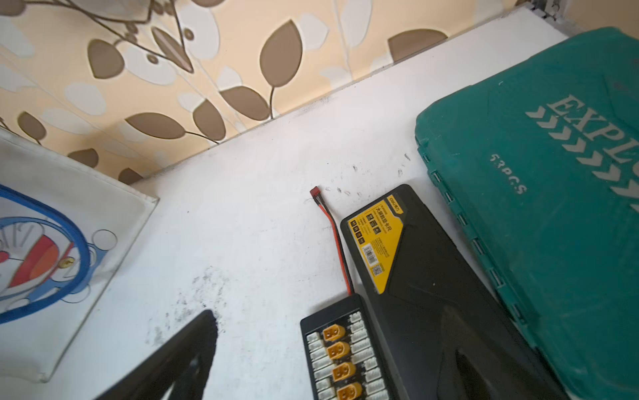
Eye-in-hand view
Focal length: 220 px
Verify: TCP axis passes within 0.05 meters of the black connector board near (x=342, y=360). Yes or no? No.
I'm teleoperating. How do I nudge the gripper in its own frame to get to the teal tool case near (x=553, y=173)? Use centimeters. Right 17.0 centimeters / up 2.7 centimeters / forward 9.5 centimeters.
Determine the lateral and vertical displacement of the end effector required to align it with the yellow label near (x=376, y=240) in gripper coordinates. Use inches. Right 2.0 inches / down 2.0 inches.
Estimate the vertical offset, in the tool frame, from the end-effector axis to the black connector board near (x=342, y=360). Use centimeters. Down 11.3 centimeters.
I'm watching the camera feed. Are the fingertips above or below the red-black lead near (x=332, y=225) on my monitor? Below.
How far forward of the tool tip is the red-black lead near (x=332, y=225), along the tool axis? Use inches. 6.5 inches.
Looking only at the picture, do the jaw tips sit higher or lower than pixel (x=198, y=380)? Higher.
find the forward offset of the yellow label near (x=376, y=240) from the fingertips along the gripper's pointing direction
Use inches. 4.7 inches.
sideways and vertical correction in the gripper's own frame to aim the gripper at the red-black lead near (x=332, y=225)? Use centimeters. Right 0.7 centimeters / down 6.3 centimeters.
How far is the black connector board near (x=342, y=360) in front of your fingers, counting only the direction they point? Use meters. 0.049 meters.
